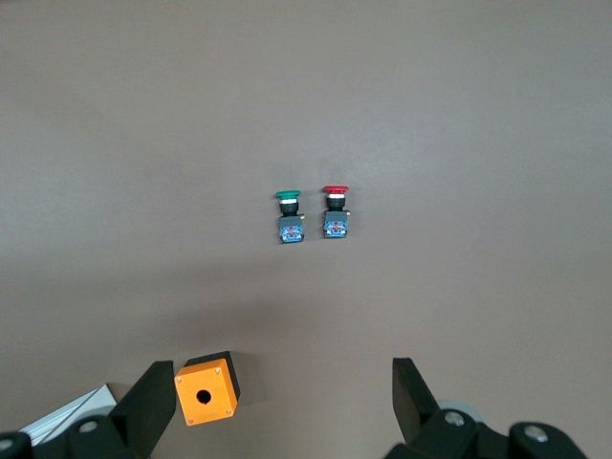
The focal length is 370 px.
Question: How much should the claw move across and up or down to aim at the red cap seen at (332, 188) (mm)?
Answer: right: 50 millimeters and up: 77 millimeters

Question: Determine the axial distance between the fingertips and the red cap seen at (332, 188). Give it in mm.
Answer: 401 millimeters

